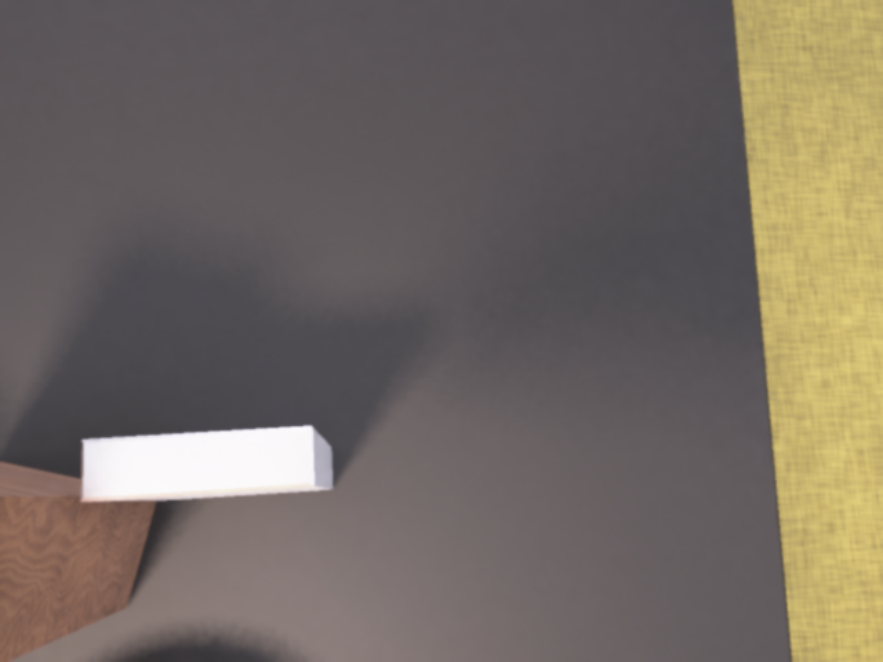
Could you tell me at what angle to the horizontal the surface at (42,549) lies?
90°

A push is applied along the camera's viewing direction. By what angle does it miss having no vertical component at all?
78°

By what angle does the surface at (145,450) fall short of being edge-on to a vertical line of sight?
90°

